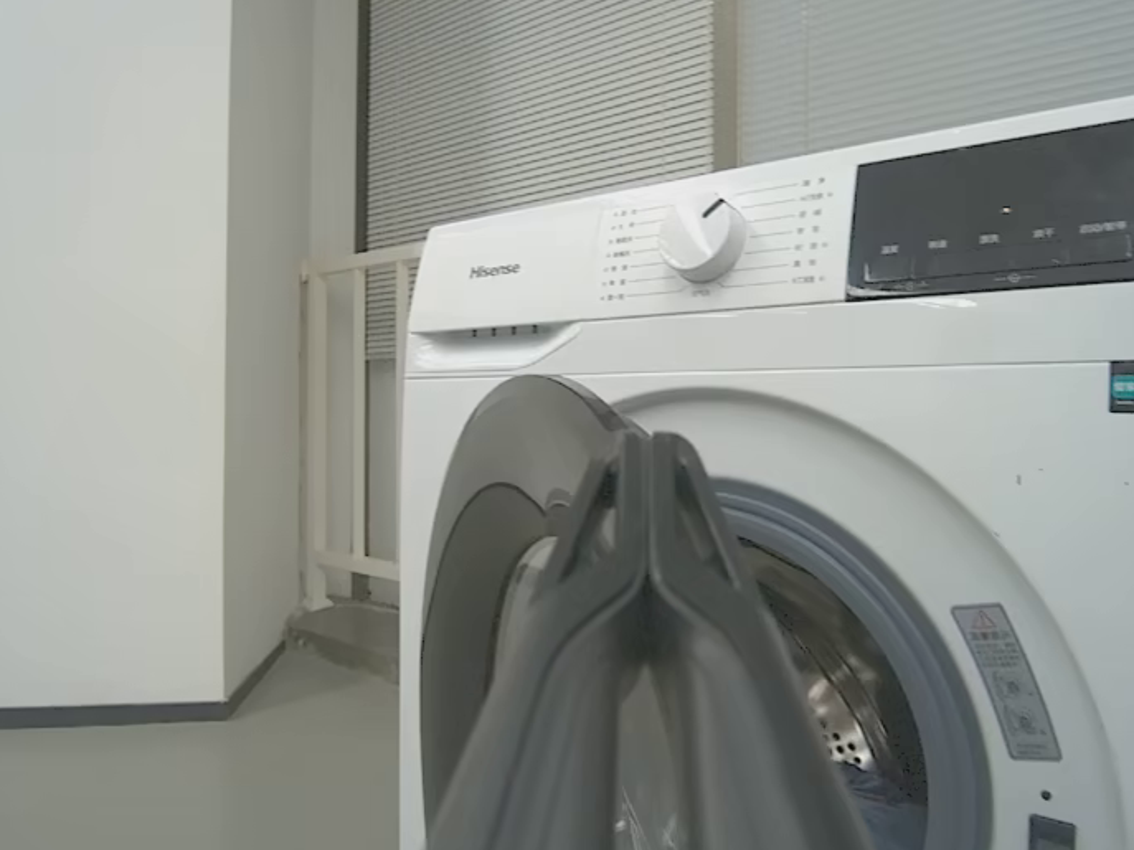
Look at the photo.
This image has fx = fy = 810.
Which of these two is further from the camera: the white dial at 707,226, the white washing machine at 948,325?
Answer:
The white dial
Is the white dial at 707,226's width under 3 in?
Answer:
Yes
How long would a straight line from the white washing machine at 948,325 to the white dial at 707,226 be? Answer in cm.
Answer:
14.9 cm
